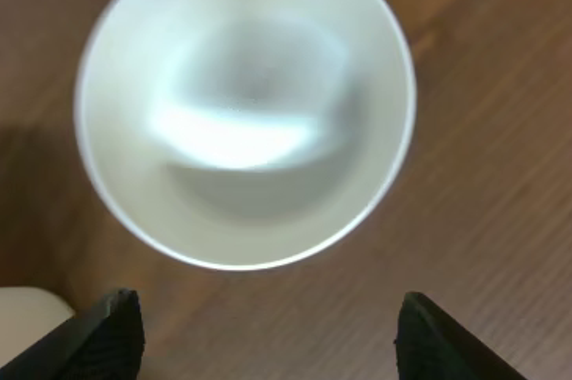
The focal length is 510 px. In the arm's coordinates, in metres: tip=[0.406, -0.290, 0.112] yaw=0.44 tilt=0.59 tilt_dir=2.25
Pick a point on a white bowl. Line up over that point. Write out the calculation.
White bowl: at (247, 93)
Going straight down, the gripper lands at: (309, 273)
Offset right in the picture ≈ -0.026 m
Offset up in the picture ≈ 0.076 m
Picture right, in the arm's axes = (cos(yaw), sin(yaw)) = (cos(0.44), sin(0.44)) = (0.905, 0.426)
Picture up, in the arm's axes = (-sin(yaw), cos(yaw)) = (-0.426, 0.905)
Move = offset right · picture right + offset up · picture up = -0.026 · (0.905, 0.426) + 0.076 · (-0.426, 0.905) = (-0.056, 0.058) m
Target = tip + move = (0.406, -0.290) + (-0.056, 0.058) = (0.350, -0.232) m
Length of the move = √((-0.056)² + 0.058²) = 0.081 m
Lined up before the move (within 0.02 m)? 0.081 ≥ 0.02, so no
